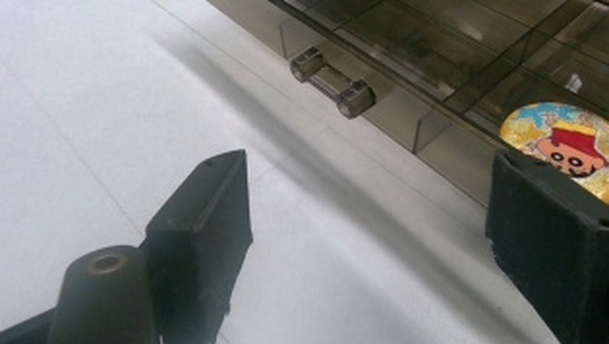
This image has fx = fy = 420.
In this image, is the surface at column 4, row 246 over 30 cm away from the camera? No.
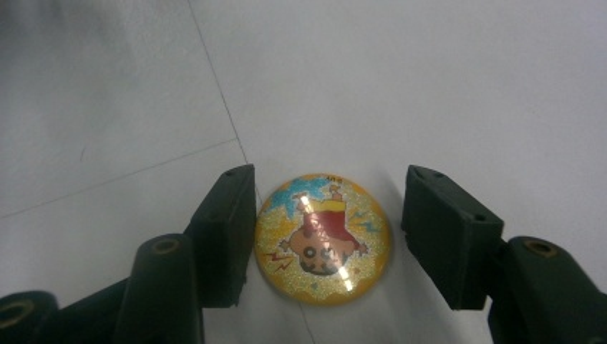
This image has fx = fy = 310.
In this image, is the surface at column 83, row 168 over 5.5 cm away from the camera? Yes.
